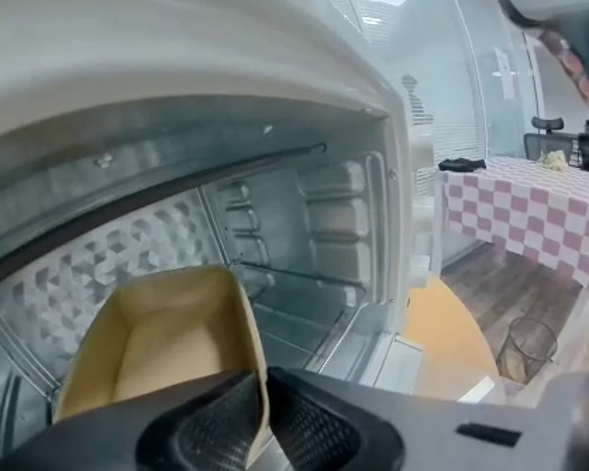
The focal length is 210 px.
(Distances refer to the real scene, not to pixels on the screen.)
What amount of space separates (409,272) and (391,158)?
107mm

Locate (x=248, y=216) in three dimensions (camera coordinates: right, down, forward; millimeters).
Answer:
(-57, -25, 263)

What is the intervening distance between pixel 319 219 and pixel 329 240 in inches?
0.93

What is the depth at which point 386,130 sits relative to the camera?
146 millimetres

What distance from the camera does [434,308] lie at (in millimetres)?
278

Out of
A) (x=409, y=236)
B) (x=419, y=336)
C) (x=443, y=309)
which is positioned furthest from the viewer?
(x=443, y=309)

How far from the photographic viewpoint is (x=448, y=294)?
299mm

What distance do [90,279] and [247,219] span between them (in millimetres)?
199

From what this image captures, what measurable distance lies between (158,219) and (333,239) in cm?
20.9

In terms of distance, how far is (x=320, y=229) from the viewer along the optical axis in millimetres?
213

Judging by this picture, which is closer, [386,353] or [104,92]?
[104,92]

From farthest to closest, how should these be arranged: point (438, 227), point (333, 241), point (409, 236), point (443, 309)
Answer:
1. point (438, 227)
2. point (443, 309)
3. point (333, 241)
4. point (409, 236)

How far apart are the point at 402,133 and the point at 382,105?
0.129ft

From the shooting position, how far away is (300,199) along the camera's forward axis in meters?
0.210

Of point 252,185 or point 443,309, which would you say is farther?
point 443,309

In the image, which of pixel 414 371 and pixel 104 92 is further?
pixel 414 371

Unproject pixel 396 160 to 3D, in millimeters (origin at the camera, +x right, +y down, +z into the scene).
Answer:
(76, -56, 152)

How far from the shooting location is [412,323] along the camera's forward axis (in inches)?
10.25

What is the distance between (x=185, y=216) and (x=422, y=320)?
35.2 centimetres

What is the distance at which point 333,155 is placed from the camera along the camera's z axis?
17.4 centimetres

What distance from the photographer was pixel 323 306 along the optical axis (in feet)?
0.809

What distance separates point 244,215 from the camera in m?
0.265

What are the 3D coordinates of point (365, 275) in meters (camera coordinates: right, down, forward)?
(0.071, 0.039, 0.207)
